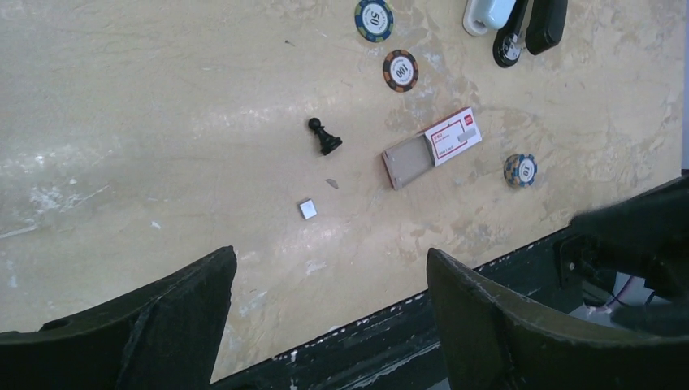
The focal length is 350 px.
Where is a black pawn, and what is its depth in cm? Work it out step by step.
Pixel: (331, 141)
Edges: (308, 122), (334, 149)
Size in the image = √((334 − 308)² + (149 − 122)²) = 37 px
Physical size ≈ 3.2 cm
Depth = focal length × physical size ÷ size in the image = 350 × 3.2 ÷ 37 = 30.3 cm
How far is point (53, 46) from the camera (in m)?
0.223
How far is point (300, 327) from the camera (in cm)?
32.2
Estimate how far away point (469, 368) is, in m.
0.099
